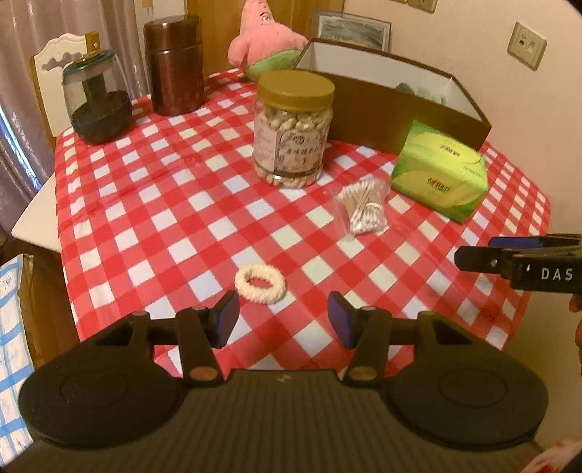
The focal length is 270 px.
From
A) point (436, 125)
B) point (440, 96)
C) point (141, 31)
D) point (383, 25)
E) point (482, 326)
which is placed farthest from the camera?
point (141, 31)

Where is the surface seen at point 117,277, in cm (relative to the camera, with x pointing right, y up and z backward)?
(-18.7, -5.3, -26.3)

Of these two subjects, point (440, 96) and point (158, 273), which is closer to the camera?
point (158, 273)

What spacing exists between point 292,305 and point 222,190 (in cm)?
18.2

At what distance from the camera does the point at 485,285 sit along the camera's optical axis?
0.28m

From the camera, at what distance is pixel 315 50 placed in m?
0.52

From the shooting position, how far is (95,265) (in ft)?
0.88

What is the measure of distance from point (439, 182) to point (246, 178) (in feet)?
0.88

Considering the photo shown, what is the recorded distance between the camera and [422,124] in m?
0.36

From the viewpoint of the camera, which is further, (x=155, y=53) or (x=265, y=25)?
(x=265, y=25)

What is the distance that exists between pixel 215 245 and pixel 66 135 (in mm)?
474

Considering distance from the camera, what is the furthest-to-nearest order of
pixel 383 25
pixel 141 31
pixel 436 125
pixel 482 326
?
pixel 141 31
pixel 383 25
pixel 436 125
pixel 482 326

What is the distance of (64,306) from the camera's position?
75.7 centimetres

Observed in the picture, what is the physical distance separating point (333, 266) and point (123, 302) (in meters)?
0.23

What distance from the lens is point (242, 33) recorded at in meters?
0.51

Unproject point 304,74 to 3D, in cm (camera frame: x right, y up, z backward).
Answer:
(2.7, 20.4, -31.2)

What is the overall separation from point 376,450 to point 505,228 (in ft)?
1.57

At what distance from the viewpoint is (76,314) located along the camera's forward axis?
0.743 ft

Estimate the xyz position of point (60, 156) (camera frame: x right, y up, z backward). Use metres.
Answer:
(-0.440, 0.146, -0.384)

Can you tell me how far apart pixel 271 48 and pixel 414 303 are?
1.783 ft

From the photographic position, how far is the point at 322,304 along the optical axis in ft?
0.88

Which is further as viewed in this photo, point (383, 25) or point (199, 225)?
point (383, 25)

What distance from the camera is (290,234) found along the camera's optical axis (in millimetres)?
321
